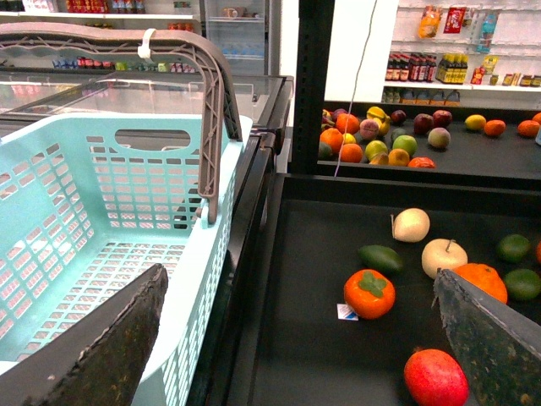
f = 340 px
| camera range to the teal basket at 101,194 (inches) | 20.0 |
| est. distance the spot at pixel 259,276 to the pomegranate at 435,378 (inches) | 11.5 |
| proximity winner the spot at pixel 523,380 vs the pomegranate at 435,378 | spot at pixel 523,380 |
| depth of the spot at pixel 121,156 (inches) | 18.9 |
